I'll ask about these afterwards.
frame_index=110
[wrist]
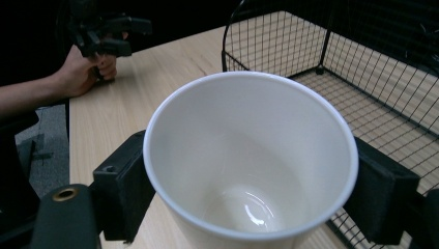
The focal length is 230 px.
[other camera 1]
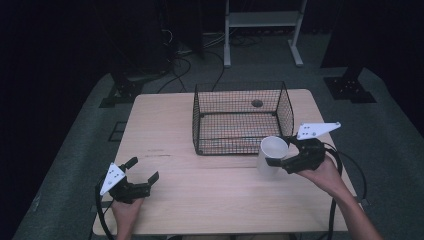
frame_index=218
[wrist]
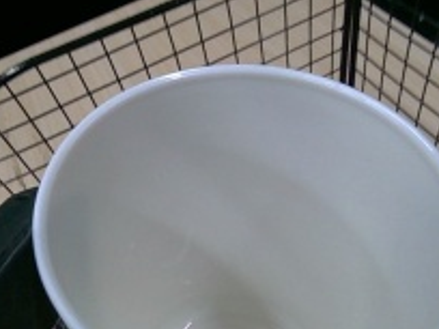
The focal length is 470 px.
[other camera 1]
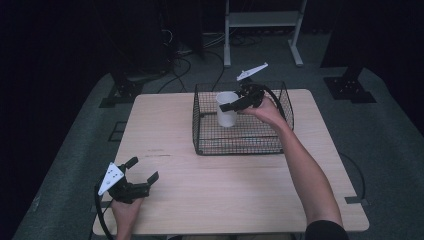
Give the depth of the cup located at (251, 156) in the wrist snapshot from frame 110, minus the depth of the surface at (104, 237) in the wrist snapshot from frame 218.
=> 0.028 m
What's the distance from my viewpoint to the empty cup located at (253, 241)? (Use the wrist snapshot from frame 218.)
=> 0.119 m
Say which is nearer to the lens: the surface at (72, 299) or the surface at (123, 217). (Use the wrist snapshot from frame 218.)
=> The surface at (72, 299)
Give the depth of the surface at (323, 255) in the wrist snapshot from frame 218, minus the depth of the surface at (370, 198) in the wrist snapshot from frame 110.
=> 0.041 m
